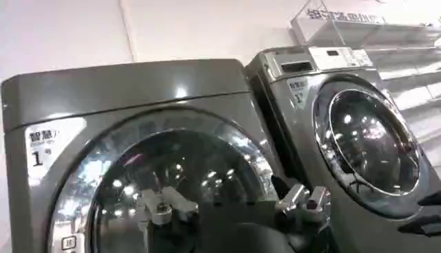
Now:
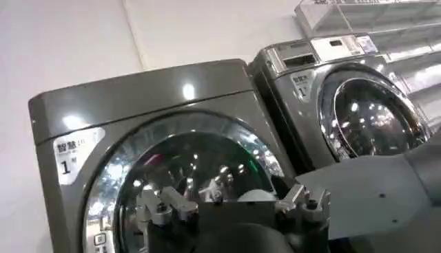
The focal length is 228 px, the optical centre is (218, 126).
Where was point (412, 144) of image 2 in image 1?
[403, 159]
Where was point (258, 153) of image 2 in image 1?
[251, 158]
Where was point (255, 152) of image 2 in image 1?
[247, 156]
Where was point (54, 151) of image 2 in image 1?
[26, 140]
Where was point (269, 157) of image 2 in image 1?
[261, 162]
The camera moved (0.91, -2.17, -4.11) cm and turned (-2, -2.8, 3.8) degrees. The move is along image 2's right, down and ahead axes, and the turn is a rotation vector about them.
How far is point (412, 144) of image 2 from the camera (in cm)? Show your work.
In image 1: (403, 159)
Lens distortion: small
Without the rotation = (403, 159) rotated by (2, 2.8, -3.8) degrees = (423, 139)
Shift in x = 423 − 412 = 11 px
Pixels from centre = 423 − 218 = 205 px
Depth = (focal length × move right − pixels from centre × move ahead) / shift = (228 × 0.91 − 205 × (-4.11)) / 11 = (207.48 − (-842.55)) / 11 = 1050.03 / 11 = 95.5 cm
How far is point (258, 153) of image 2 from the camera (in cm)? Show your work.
In image 1: (251, 158)
Lens distortion: small
Without the rotation = (251, 158) rotated by (2, 2.8, -3.8) degrees = (264, 148)
Shift in x = 264 − 258 = 6 px, too small to triangulate
Estimated depth ≈ 70.7 cm
